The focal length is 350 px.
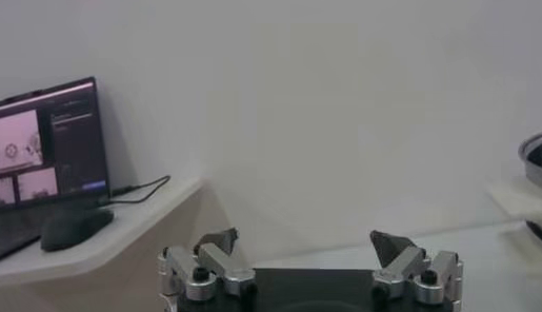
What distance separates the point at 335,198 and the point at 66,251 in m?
0.46

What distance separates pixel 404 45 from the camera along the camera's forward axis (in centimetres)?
62.0

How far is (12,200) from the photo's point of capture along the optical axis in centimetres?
78.9

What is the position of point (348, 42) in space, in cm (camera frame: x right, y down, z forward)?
(14.7, -21.2, 63.9)

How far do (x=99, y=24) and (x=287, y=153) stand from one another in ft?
1.56

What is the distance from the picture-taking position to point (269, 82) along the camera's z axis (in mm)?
684

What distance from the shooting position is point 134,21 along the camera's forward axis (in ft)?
2.36

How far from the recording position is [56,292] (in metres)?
0.89

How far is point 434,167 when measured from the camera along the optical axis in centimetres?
64.9

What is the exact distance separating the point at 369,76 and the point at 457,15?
7.24 inches

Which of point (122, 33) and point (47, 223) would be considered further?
point (122, 33)

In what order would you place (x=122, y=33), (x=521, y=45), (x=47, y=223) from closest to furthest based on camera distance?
(x=47, y=223) < (x=521, y=45) < (x=122, y=33)

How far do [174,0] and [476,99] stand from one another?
610mm

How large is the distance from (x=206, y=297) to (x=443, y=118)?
0.61m

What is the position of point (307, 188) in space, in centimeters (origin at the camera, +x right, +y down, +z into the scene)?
(7.6, 6.5, 70.8)

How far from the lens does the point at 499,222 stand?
0.64 m

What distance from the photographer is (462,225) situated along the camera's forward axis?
0.66 m

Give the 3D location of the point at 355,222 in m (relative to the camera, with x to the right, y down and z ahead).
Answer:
(0.173, 0.136, 0.700)

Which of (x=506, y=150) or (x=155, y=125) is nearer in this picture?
(x=506, y=150)

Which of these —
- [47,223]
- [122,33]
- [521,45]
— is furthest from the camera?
[122,33]

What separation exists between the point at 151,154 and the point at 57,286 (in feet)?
1.43

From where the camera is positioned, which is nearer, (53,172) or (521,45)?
(521,45)

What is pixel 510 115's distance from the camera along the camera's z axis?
0.60 m
